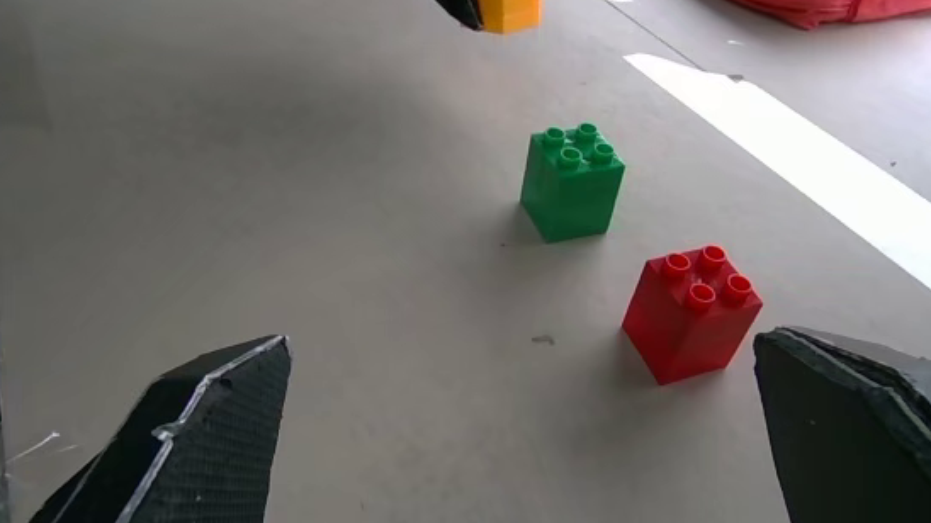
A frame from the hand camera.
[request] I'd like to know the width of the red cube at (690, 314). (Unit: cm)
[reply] About 4.7 centimeters.
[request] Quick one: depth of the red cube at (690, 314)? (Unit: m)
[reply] About 0.221 meters.
